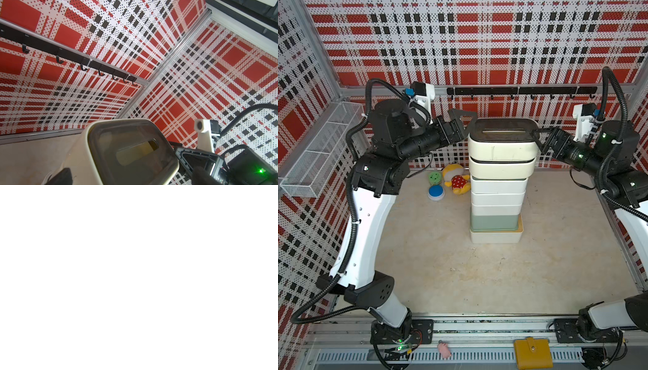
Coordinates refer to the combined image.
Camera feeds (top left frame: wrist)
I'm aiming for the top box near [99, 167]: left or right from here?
left
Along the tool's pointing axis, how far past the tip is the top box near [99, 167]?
2.9 cm
